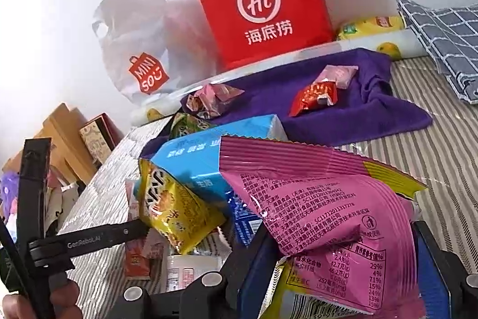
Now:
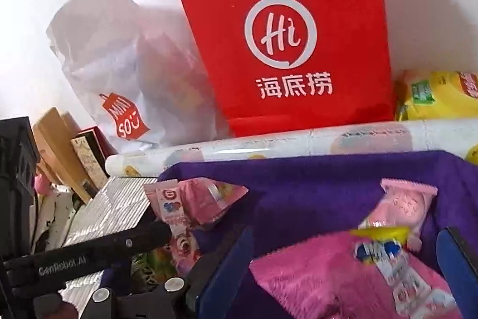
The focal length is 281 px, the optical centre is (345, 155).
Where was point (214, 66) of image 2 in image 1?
[217, 28]
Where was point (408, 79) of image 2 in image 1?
[342, 25]
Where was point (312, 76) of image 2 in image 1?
[279, 24]
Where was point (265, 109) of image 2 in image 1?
[251, 50]
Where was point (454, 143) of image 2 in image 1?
[367, 44]
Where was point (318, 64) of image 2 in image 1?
[282, 17]
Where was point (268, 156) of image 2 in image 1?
[256, 71]
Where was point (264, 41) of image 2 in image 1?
[250, 7]
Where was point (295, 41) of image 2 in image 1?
[268, 5]
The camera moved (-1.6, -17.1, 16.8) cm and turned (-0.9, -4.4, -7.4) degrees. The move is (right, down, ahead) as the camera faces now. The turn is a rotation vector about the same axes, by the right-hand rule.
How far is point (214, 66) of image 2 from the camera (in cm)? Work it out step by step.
Same point in image 1: (217, 28)
Lens distortion: too large to triangulate
Depth ≈ 30.8 cm
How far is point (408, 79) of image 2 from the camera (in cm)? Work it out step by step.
Same point in image 1: (342, 25)
Lens distortion: too large to triangulate
Depth ≈ 36.5 cm
